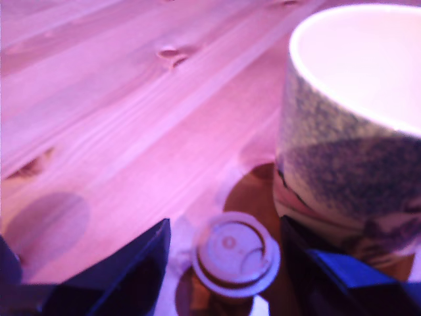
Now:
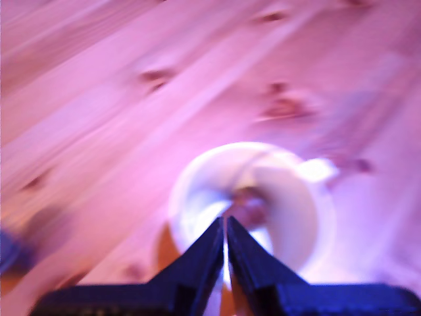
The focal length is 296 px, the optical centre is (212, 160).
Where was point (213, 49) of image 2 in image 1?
[234, 27]
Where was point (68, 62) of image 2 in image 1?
[69, 50]
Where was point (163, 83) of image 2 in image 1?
[185, 58]
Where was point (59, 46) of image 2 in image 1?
[57, 39]
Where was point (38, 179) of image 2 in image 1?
[33, 163]
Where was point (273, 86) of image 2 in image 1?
hidden
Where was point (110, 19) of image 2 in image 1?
[114, 16]
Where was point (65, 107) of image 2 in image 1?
[68, 87]
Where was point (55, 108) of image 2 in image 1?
[55, 90]
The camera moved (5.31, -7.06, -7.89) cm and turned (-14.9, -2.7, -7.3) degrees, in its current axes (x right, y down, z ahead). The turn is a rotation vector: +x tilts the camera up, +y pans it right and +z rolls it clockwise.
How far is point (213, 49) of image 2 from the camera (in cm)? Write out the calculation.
Same point in image 1: (234, 27)
Lens distortion: small
With the camera's turn undone = (234, 27) rotated by (14.9, 2.7, 7.3) degrees = (279, -76)
Disparity in y = -76 - 49 = -125 px
Pixels from centre = -76 - 160 = -236 px
Depth = (focal length * move down - pixels from centre * move ahead) / disparity = (296 * (-7.06) - (-236) * (-7.89)) / (-125) = (-2089.76 - 1862.04) / (-125) = -3951.8 / (-125) = 31.6 cm
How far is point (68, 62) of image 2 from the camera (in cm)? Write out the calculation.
Same point in image 1: (69, 50)
Lens distortion: small
With the camera's turn undone = (69, 50) rotated by (14.9, 2.7, 7.3) degrees = (88, -66)
Disparity in y = -66 - 62 = -128 px
Pixels from centre = -66 - 160 = -226 px
Depth = (focal length * move down - pixels from centre * move ahead) / disparity = (296 * (-7.06) - (-226) * (-7.89)) / (-128) = (-2089.76 - 1783.14) / (-128) = -3872.9 / (-128) = 30.3 cm
